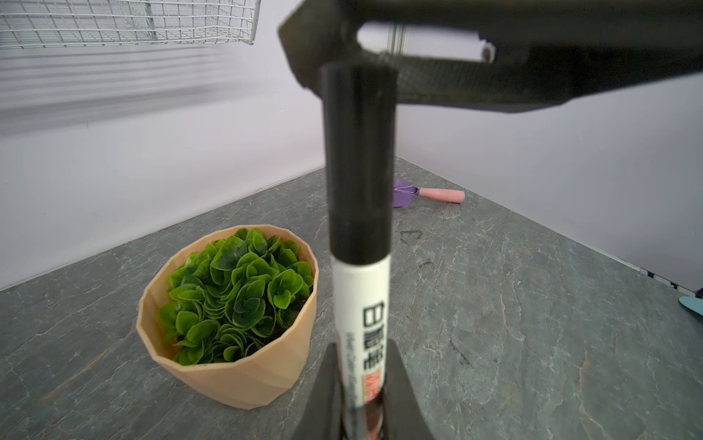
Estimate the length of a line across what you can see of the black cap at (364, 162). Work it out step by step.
Physical size ~ 1.2 cm
Edge pixels: (326, 162), (393, 163)
Apparent size = sqrt((393 - 326)**2 + (163 - 162)**2) = 67 px
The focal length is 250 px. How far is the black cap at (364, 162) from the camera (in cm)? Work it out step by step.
Distance = focal length * physical size / apparent size = 250 * 1.2 / 67 = 4.5 cm
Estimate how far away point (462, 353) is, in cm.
29.7
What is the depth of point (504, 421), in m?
0.249
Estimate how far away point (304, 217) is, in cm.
46.9
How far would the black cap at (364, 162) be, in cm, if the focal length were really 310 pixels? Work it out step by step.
Distance = focal length * physical size / apparent size = 310 * 1.2 / 67 = 5.6 cm
